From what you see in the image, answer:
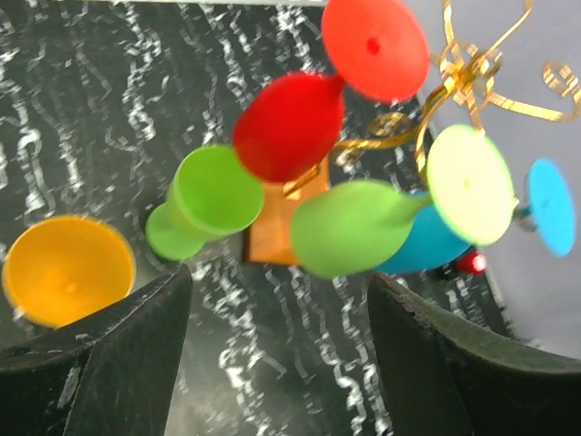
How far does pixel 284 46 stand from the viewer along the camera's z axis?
662 mm

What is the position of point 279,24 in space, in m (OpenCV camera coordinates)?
(-0.019, -0.321, 0.670)

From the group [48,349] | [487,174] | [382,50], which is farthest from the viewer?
[487,174]

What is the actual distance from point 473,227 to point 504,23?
2.016 feet

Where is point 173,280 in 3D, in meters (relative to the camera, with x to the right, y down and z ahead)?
(-0.037, 0.020, 0.127)

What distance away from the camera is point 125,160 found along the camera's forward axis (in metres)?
0.49

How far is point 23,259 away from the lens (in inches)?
11.42

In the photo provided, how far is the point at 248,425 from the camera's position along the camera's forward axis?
48.2 cm

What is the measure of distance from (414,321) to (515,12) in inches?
30.15

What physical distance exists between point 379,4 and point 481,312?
0.64m

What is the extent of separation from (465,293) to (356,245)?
495mm

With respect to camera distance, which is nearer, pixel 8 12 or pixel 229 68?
pixel 8 12

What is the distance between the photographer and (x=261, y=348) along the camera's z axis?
0.52m

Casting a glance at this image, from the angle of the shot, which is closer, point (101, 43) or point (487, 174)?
point (487, 174)

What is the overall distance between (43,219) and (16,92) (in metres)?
0.15

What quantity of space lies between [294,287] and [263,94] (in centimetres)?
31.4

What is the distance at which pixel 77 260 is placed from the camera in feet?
1.14

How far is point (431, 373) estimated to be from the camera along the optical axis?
8.3 centimetres

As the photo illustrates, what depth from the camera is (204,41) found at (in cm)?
59.1

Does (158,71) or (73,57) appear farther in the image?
(158,71)

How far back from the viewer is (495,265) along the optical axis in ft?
2.58

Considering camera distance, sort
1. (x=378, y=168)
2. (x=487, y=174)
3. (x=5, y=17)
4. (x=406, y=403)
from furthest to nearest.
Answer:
1. (x=378, y=168)
2. (x=5, y=17)
3. (x=487, y=174)
4. (x=406, y=403)

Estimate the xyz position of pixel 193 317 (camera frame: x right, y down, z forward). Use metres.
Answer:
(-0.117, 0.120, 0.484)
